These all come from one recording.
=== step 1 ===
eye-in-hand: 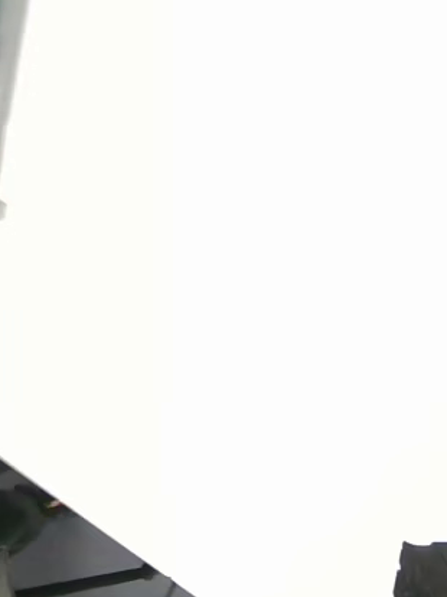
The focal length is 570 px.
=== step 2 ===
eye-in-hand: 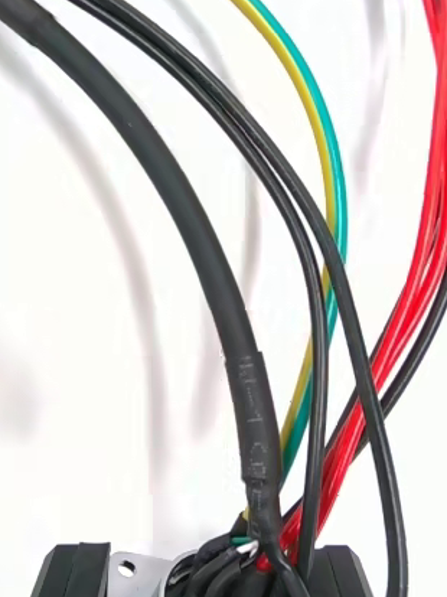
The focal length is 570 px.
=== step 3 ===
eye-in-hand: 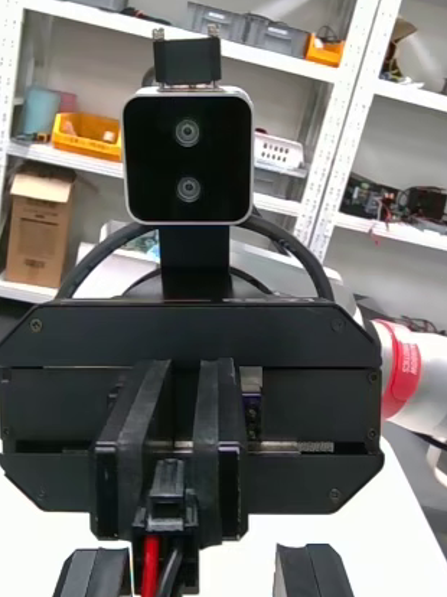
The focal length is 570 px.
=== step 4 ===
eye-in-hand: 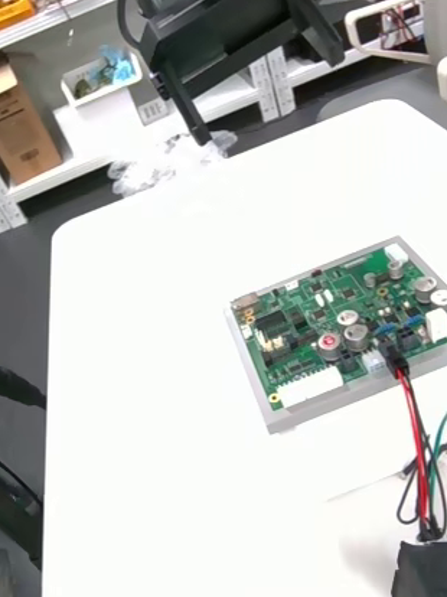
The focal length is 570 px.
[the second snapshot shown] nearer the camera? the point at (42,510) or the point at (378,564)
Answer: the point at (42,510)
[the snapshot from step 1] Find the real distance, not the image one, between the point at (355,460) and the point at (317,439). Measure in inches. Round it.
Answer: ~1 in
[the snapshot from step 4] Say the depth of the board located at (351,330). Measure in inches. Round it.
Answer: ~20 in
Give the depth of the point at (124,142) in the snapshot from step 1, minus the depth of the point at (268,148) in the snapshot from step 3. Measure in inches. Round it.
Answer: -75 in
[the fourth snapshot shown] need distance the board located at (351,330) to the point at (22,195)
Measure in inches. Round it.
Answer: ~94 in
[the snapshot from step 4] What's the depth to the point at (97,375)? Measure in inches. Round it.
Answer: ~31 in
